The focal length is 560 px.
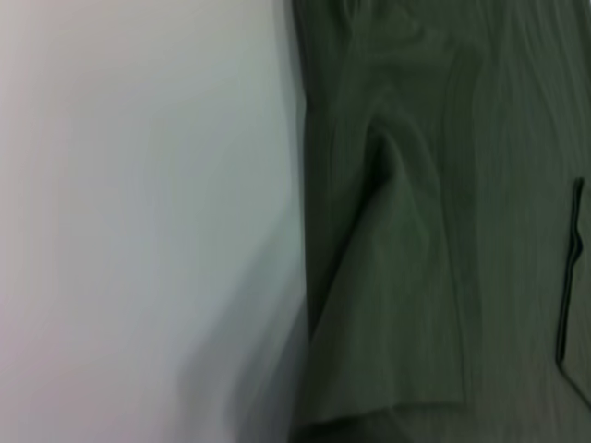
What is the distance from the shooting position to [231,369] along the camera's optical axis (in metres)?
0.176

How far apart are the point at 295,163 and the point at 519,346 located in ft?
0.692

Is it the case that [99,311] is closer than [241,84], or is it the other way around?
[99,311]

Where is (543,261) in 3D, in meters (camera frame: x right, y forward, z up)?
(0.177, 0.397, -0.026)

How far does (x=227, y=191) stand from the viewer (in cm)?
18.6

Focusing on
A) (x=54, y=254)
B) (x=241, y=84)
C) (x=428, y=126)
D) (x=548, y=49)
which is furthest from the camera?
(x=548, y=49)

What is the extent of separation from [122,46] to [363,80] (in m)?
0.113

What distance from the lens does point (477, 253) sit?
1.044 feet

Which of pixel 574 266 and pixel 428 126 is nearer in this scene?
pixel 428 126

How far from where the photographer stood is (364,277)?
8.45 inches

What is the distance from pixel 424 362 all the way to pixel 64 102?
186mm

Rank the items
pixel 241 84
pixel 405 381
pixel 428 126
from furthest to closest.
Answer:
pixel 428 126
pixel 405 381
pixel 241 84

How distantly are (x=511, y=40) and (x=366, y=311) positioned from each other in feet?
0.964

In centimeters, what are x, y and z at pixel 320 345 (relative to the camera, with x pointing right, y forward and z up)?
(1.1, 19.8, -4.3)

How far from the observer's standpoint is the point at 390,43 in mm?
265

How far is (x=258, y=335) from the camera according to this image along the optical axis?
0.186m

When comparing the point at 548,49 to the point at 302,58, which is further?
the point at 548,49

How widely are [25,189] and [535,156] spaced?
0.373m

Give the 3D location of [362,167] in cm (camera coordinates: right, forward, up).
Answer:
(3.0, 23.2, 2.3)

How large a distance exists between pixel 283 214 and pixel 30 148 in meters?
0.091

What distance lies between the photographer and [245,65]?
20.2 cm

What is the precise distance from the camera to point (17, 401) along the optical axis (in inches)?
5.08

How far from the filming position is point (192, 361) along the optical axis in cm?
16.6
